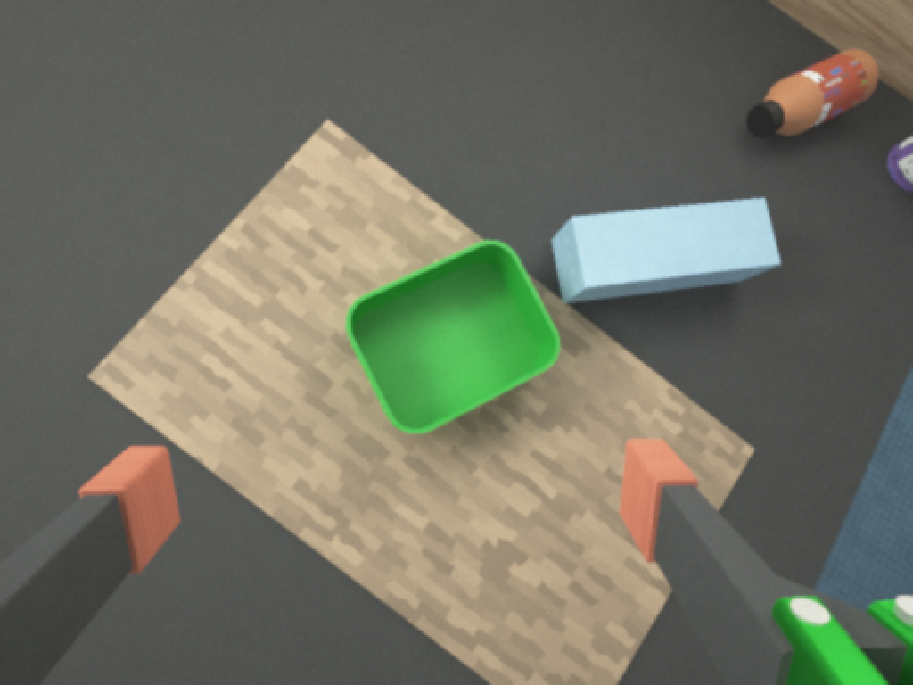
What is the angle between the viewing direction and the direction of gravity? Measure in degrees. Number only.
12
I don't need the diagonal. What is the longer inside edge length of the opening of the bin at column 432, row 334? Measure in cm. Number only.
14
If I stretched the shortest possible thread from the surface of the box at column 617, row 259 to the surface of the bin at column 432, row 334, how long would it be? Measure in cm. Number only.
4
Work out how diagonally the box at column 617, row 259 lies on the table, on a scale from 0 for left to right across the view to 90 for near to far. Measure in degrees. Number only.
9
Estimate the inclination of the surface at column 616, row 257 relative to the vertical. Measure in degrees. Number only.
90
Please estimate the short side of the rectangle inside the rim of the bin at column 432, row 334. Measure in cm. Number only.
10
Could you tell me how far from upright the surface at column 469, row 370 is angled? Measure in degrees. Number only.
90
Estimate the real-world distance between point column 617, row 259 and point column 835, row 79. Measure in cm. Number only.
28
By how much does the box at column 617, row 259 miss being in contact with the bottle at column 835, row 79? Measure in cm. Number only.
8
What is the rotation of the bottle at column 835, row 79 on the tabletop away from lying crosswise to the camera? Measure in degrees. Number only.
28
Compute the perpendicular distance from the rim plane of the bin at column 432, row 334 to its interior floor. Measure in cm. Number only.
5
